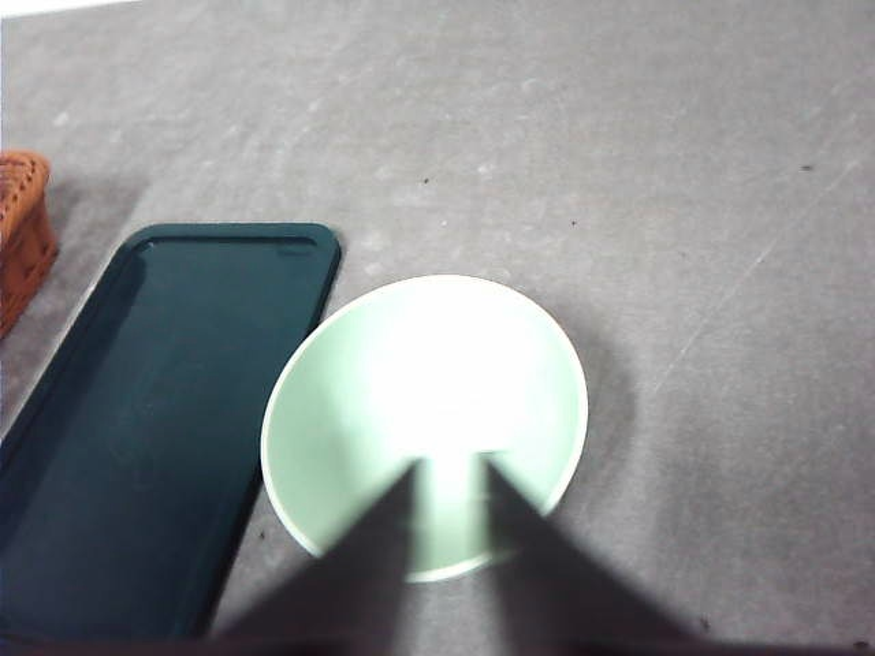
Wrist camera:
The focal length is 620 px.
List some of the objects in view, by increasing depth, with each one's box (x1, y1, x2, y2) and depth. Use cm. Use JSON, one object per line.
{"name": "light green plate", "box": [261, 276, 588, 581], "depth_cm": 31.3}
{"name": "dark green tray", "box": [0, 224, 339, 640], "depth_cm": 32.3}
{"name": "brown wicker basket", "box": [0, 152, 57, 338], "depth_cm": 40.2}

